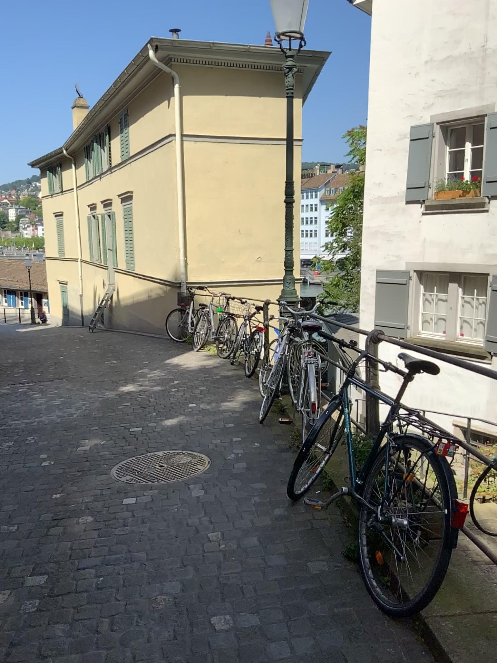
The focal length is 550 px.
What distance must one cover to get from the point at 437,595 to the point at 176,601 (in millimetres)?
1079

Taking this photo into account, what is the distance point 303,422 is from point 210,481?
3.39 feet

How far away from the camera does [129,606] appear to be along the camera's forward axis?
2332mm

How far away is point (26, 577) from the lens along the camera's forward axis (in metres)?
2.60

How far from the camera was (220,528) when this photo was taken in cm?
297

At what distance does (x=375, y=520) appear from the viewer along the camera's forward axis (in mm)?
2484

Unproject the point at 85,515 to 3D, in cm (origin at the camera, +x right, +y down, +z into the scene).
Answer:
(-96, 109, 323)

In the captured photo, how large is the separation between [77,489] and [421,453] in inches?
92.6

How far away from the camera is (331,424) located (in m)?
3.44

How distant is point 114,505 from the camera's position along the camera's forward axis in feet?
11.0

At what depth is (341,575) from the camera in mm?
2484

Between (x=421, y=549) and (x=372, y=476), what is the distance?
0.39 meters

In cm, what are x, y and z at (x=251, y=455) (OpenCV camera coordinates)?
(1, 95, 416)

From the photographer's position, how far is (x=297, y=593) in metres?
2.36

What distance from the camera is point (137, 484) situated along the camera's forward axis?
3664mm

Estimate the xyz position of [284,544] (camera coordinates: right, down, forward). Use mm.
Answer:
(177, 1075, 2775)
